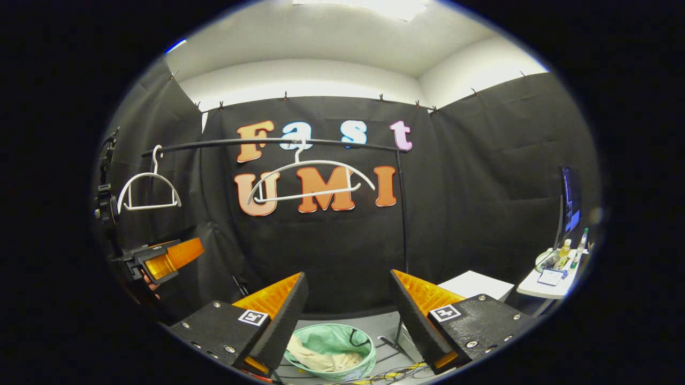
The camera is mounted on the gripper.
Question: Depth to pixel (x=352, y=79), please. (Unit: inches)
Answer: 60.0 inches

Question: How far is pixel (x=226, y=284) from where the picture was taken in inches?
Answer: 36.0 inches

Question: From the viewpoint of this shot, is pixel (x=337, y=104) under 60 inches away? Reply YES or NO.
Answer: YES

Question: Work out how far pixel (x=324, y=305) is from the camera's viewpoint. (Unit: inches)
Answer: 46.9 inches

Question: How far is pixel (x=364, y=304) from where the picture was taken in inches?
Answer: 49.0 inches

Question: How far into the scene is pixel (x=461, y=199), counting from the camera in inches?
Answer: 49.2 inches

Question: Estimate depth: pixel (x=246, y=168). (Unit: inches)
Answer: 40.8 inches

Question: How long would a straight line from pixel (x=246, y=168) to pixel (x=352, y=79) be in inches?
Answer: 62.2 inches

